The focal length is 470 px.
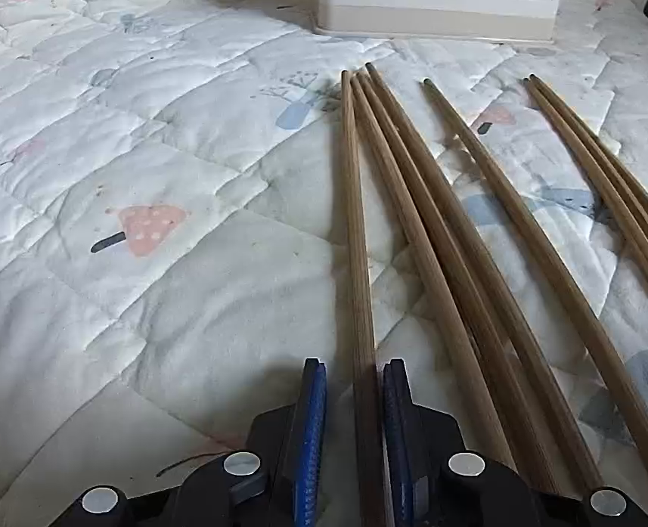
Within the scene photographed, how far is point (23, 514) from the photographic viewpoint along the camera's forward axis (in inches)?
3.78

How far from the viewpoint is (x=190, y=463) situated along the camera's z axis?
11.1 centimetres

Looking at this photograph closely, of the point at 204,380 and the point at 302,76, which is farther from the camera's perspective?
the point at 302,76

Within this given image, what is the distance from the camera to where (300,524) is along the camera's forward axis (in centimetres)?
7.1

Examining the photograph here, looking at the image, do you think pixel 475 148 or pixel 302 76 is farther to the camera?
pixel 302 76

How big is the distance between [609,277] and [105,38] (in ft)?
1.236

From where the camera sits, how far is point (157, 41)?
0.984 feet

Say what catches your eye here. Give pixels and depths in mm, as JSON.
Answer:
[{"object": "quilted mat", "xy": [50, 219], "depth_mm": 173}]

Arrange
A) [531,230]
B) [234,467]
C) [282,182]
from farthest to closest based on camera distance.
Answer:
[282,182]
[531,230]
[234,467]

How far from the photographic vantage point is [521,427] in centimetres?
11.4

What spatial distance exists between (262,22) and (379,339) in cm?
27.9

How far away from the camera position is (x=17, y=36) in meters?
0.337

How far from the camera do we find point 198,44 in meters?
0.289

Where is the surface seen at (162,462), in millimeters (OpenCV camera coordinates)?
(-44, 53, 111)

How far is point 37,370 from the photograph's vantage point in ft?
0.417

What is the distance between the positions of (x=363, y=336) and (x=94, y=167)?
149 mm

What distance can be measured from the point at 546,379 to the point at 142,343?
0.121 meters

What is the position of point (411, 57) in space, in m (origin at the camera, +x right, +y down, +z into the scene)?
(0.055, -0.132, 0.273)
